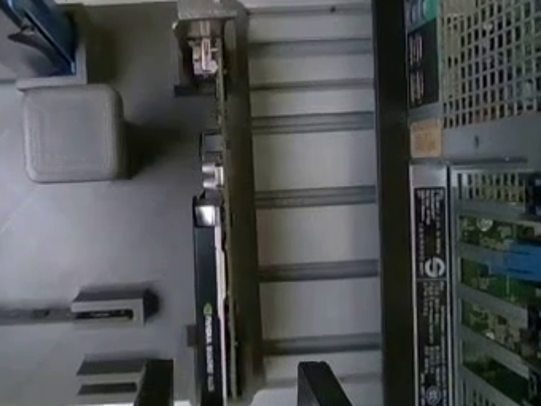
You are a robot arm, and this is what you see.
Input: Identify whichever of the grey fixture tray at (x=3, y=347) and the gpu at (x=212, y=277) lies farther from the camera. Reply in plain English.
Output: Ranking the grey fixture tray at (x=3, y=347) and the gpu at (x=212, y=277) by depth, the farther comes out as the grey fixture tray.
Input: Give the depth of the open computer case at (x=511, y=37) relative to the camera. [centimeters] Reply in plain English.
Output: In camera coordinates, the open computer case at (x=511, y=37) has a depth of 22.1 cm.
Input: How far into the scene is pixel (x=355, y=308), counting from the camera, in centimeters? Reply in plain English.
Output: The range from the camera to pixel (x=355, y=308) is 34.4 cm.
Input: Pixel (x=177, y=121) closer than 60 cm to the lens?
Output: Yes.
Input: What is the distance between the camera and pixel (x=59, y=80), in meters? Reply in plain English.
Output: The camera is separated from pixel (x=59, y=80) by 0.279 m.
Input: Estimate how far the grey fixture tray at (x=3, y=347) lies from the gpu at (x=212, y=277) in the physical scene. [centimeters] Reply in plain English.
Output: Between the gpu at (x=212, y=277) and the grey fixture tray at (x=3, y=347), the distance is 13.8 cm.
